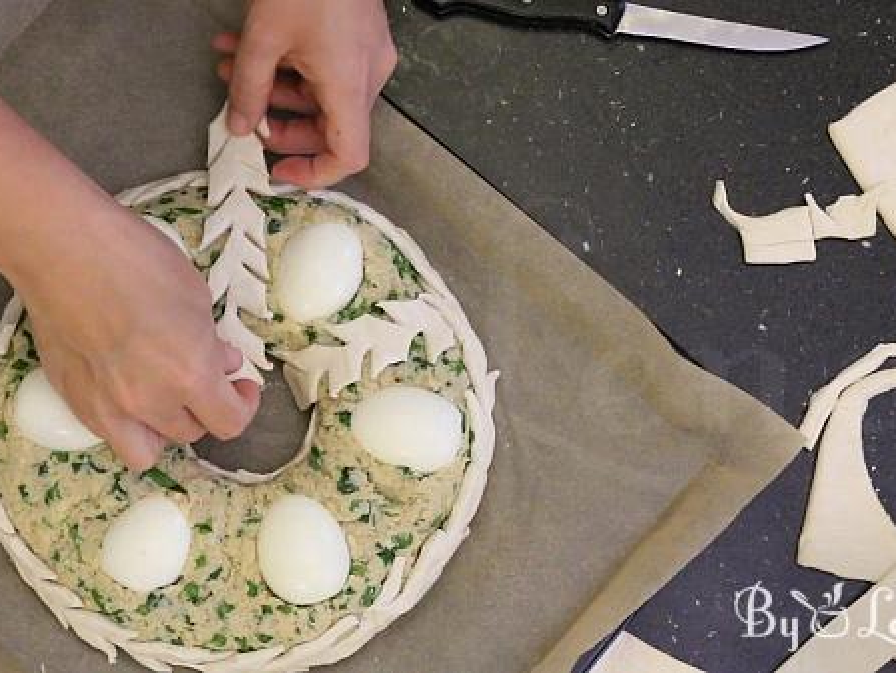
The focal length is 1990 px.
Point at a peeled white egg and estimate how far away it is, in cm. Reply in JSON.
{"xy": [410, 428], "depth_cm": 93.2}
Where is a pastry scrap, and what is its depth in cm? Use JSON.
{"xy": [799, 226], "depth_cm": 103.6}
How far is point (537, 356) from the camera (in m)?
0.997
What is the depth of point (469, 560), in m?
0.992
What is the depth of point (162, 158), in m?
1.000
